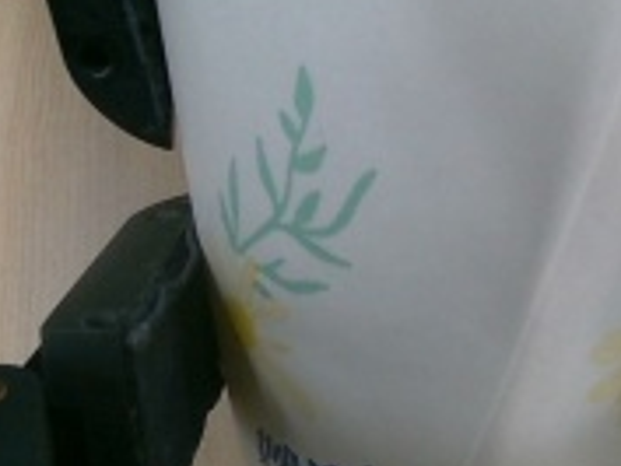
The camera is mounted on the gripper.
Can you estimate how far the surface at (103, 404) is from the surface at (173, 183), in cm? Answer: 13.3 centimetres
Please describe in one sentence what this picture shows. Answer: The picture shows a close view of a white, cup-like object printed with a green leafy sprig and yellow flowers, with dark gripper parts at the left against a light wood-like surface.
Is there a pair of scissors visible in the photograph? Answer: No, there is not.
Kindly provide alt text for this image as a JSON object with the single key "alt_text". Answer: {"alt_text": "Close-up of a white surface decorated with a green sprig and yellow petals, beside dark gripper parts."}
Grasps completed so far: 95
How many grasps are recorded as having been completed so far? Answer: The record states that 95 grasps have been completed so far.
Roughly how far is the point at (457, 138) from the surface at (212, 75) in the actual scene, in cm? Answer: 2.2 centimetres
